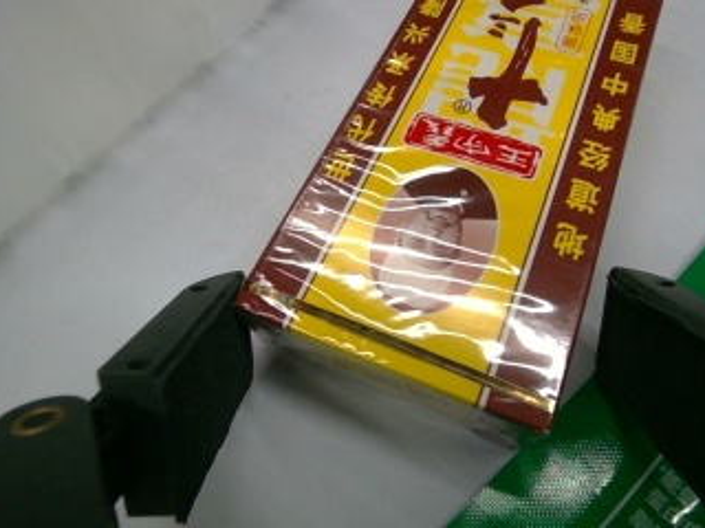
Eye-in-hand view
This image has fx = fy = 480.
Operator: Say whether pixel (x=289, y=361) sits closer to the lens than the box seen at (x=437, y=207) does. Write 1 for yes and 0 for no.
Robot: 0
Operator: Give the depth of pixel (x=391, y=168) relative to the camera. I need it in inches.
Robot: Roughly 3.4 in.
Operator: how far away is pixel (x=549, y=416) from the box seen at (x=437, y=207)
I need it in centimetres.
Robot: Roughly 3.8 cm.
